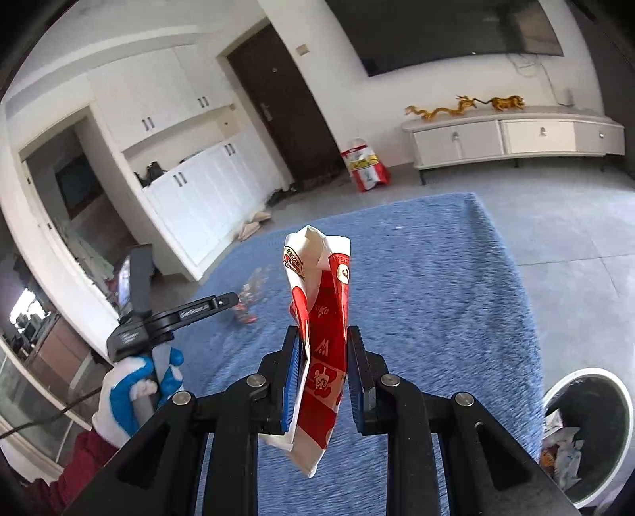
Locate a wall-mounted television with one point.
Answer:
(444,31)

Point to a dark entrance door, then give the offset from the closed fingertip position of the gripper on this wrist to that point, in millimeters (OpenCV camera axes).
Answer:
(286,111), offset (-410, -1827, 2183)

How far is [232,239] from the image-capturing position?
2.33 metres

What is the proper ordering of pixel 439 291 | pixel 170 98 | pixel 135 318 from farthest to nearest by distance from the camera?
pixel 170 98
pixel 439 291
pixel 135 318

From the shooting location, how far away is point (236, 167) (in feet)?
7.72

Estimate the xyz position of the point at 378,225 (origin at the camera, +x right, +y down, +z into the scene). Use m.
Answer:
(0.090, -0.073, 0.387)

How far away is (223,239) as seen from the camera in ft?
7.29

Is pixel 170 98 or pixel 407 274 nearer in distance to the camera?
pixel 407 274

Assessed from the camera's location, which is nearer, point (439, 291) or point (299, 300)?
point (299, 300)

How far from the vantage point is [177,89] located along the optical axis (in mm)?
1630

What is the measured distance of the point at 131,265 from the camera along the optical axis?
0.19 m

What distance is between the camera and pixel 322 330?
0.12 m

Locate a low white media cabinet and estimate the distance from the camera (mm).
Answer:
[512, 137], 984 mm

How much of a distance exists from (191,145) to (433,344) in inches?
110.55

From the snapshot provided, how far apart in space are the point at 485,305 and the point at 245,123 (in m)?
2.96

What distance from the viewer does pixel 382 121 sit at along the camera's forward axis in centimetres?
152.9

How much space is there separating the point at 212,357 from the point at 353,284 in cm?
22.9

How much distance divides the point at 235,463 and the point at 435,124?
1.63 m

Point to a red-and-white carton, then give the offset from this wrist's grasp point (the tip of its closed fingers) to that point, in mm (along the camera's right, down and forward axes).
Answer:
[321, 337], offset (-2, -5, -15)

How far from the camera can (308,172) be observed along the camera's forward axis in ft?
9.13

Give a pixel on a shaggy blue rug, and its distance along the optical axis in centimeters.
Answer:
[417, 278], 26.6 centimeters

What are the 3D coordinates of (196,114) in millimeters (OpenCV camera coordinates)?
(-1286, -1594, 1878)
